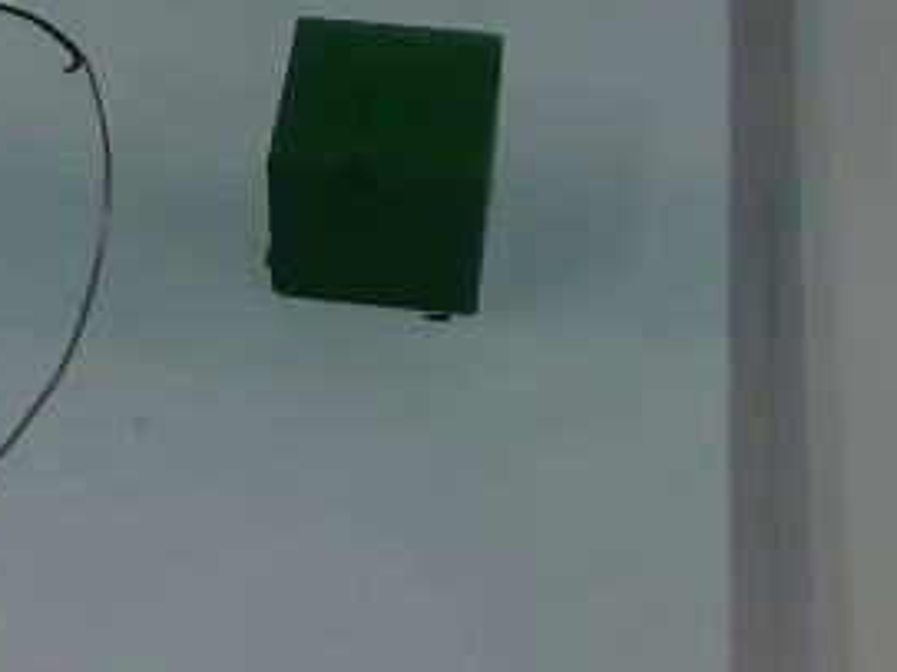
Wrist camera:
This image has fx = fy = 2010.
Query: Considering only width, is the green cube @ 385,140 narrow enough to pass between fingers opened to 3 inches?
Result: yes
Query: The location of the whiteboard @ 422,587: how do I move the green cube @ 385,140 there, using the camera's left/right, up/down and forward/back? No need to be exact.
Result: 0 inches to the right / 4 inches down / 1 inch back
